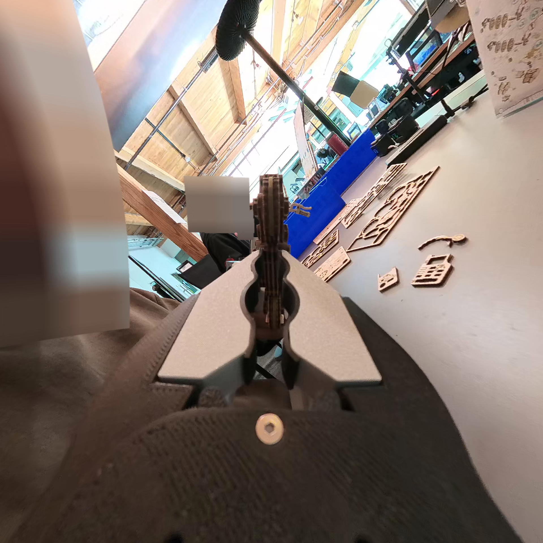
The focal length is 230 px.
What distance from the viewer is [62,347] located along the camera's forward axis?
8.28 inches

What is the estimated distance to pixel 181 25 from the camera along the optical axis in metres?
1.975

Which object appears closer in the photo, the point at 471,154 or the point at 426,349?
the point at 426,349

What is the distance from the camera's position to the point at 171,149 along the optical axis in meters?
4.688

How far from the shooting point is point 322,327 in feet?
0.262

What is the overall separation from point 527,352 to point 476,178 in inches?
8.76

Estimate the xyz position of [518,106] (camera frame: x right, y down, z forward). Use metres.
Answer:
(0.299, -0.199, 0.275)

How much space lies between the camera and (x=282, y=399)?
0.808ft

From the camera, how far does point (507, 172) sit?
8.48 inches

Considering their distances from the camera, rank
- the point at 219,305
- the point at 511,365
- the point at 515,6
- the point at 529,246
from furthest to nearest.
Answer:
1. the point at 515,6
2. the point at 529,246
3. the point at 511,365
4. the point at 219,305

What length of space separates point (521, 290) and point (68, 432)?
31.2cm

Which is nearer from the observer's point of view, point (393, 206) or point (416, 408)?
point (416, 408)

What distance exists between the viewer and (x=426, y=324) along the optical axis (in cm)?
16.7

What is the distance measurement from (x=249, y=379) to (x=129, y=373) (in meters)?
0.036

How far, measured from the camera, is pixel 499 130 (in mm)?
284

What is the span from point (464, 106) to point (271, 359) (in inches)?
81.32

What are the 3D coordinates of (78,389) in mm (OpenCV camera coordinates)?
(-163, 100, 192)

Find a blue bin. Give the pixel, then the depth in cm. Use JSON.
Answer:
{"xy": [320, 205], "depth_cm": 70.1}
